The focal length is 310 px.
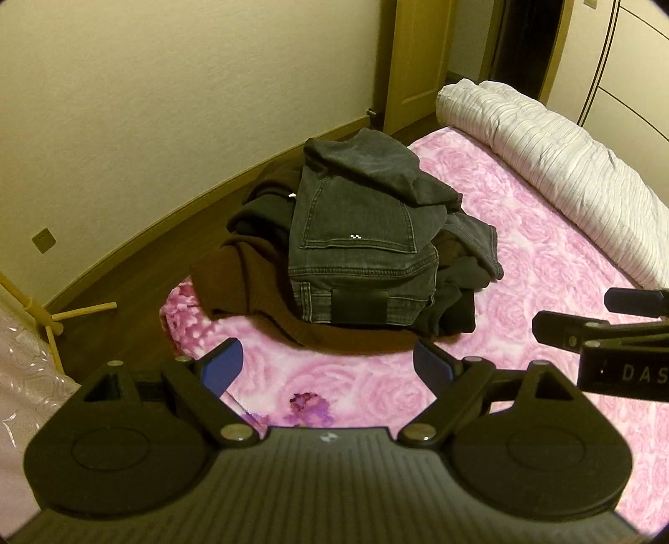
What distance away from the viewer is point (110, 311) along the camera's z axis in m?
1.133

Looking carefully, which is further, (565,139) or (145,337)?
(145,337)

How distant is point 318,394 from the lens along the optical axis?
1.354 ft

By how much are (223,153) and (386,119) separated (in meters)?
1.077

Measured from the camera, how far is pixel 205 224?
142.7cm

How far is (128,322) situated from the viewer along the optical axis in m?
1.114

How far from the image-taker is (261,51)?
1.118m

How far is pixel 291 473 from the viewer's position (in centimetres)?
4.9

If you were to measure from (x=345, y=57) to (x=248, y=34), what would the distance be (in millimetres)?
646

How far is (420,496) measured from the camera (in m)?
0.043

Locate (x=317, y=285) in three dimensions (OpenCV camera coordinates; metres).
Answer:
(-0.024, 0.016, 0.436)

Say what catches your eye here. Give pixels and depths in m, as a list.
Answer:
- rolled white quilt (565, 142): 0.748 m
- pink rose-patterned blanket (544, 293): 0.558 m

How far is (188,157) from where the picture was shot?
1.239 m

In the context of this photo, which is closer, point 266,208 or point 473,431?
point 473,431

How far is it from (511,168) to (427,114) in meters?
1.590

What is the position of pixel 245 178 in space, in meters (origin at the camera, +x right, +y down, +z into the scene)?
(-0.466, -0.506, 1.537)

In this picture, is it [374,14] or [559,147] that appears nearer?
[559,147]

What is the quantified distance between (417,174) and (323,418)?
40.2 centimetres
